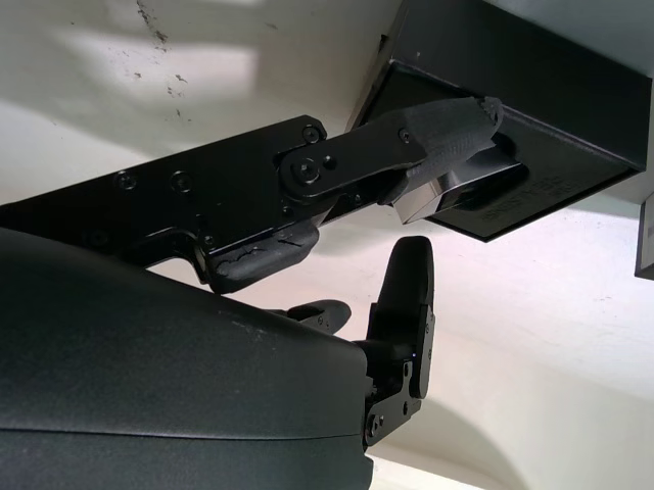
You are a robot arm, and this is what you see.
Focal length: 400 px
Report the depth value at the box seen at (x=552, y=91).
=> 12 centimeters.
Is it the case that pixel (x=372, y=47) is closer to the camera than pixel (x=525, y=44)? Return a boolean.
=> False
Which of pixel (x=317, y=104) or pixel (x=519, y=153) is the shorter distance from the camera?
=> Pixel (x=519, y=153).
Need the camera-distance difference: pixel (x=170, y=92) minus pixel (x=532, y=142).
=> 11 centimeters.
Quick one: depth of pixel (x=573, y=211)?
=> 22 centimeters.
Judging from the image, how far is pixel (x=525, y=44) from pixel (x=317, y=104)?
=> 11 centimeters.
